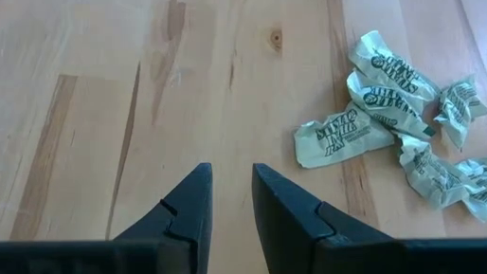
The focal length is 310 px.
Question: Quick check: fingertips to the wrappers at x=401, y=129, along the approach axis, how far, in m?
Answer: Approx. 0.065 metres.

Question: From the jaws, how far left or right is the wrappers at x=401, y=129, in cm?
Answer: My estimate is 9.7 centimetres to the right.

